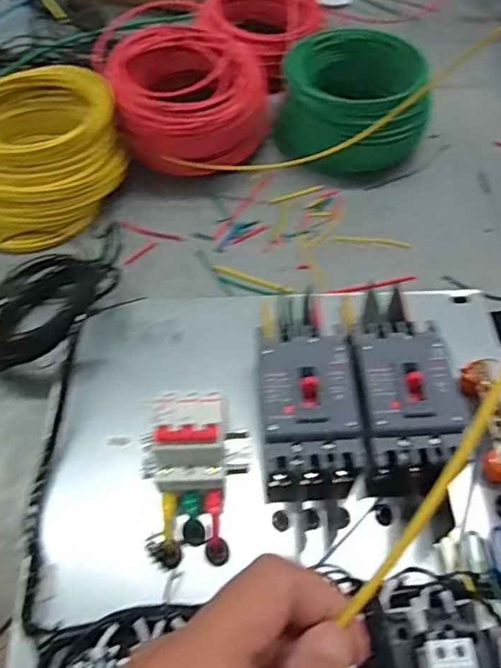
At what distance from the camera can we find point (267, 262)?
629 millimetres

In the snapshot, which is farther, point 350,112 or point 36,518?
point 350,112

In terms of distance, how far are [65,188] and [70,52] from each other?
12.05 inches

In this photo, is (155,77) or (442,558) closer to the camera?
(442,558)

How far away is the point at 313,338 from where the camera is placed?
49.6 cm

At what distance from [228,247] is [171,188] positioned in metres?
0.122

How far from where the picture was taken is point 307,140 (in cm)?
67.4

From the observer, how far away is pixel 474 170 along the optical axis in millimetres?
710

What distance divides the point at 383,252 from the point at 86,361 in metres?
0.346

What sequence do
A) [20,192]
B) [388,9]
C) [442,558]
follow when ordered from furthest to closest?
[388,9] > [20,192] > [442,558]

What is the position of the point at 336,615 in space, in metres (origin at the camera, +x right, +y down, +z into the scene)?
(0.031, 0.100, 0.200)

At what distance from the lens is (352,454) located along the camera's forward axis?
1.417ft

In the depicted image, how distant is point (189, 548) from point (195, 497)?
0.042 m

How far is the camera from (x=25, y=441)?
516 millimetres

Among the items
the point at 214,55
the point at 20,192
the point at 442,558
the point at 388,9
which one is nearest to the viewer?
the point at 442,558

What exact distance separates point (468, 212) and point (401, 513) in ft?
1.293

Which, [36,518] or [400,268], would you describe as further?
[400,268]

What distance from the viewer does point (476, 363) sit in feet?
1.658

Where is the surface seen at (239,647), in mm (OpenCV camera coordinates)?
(-3, 98, 178)

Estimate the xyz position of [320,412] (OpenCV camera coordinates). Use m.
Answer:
(0.055, 0.061, 0.439)

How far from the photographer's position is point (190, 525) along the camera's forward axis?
17.73 inches

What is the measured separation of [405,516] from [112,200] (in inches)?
18.70

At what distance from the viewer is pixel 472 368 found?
505mm
